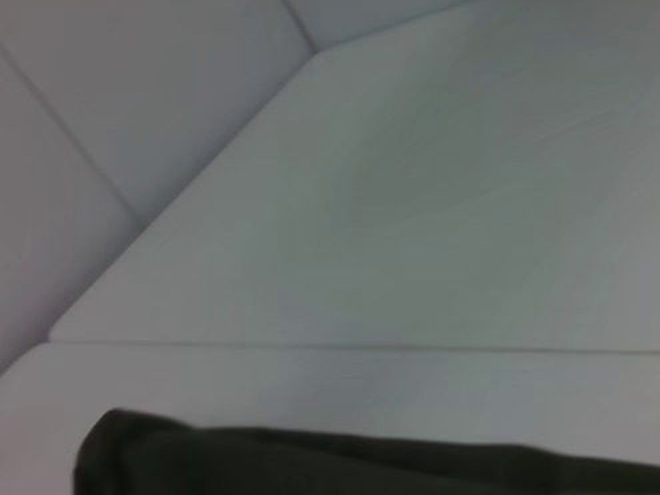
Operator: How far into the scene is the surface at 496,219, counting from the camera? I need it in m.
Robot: The depth is 0.578 metres.
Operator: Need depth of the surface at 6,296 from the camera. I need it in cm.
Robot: Approximately 87.3 centimetres.
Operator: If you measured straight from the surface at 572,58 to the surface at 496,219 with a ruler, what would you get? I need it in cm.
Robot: My estimate is 23.0 centimetres.
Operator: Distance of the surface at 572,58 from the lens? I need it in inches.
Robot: Roughly 28.4 inches from the viewpoint.
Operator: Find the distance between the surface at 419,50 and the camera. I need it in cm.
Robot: The depth is 95.4 centimetres.
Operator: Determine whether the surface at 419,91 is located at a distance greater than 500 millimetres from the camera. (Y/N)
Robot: Y
